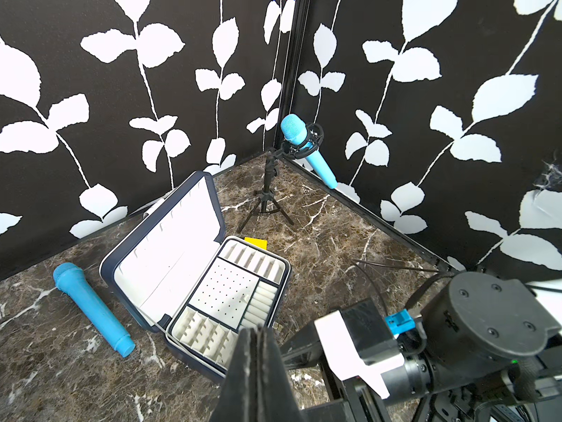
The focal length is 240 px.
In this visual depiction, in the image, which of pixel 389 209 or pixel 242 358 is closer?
pixel 242 358

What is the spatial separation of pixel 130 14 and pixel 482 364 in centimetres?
64.9

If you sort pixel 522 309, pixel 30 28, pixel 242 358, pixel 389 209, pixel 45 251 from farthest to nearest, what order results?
pixel 389 209
pixel 45 251
pixel 30 28
pixel 522 309
pixel 242 358

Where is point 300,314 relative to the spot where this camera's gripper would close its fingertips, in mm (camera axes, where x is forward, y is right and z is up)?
(422, 48, -159)

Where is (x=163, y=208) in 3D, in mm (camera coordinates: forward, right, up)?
(358, -189, 4)

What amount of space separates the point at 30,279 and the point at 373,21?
38.35 inches

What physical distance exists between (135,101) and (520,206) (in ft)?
2.890

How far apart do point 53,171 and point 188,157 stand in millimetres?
314

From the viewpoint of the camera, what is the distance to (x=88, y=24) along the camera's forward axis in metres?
0.365

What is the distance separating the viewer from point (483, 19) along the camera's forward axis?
1.601 ft

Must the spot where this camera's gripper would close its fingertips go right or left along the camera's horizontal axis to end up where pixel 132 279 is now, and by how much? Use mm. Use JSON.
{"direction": "left", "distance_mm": 202}

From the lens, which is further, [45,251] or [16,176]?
[45,251]

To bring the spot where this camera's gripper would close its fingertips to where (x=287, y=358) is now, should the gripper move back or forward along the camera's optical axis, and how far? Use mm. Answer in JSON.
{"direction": "forward", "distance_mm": 119}

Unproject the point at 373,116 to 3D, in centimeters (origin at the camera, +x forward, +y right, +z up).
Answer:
(70.4, 26.2, 25.6)

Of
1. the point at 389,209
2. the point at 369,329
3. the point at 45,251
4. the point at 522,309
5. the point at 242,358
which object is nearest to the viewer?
the point at 242,358

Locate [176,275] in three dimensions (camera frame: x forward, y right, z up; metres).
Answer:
(0.401, -0.186, -0.105)

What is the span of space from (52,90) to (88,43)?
10.2 centimetres

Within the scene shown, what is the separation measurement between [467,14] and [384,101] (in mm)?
210

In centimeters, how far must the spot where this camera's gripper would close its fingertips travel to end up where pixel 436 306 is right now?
17.3

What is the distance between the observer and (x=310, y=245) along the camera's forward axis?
25.51 inches

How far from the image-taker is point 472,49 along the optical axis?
515 mm

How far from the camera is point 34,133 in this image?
1.269ft

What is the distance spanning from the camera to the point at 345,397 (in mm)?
201

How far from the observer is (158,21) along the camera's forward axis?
1.441ft

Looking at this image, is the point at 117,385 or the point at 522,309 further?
the point at 117,385

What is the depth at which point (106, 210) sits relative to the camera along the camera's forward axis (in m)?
0.570

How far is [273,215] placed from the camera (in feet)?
2.284
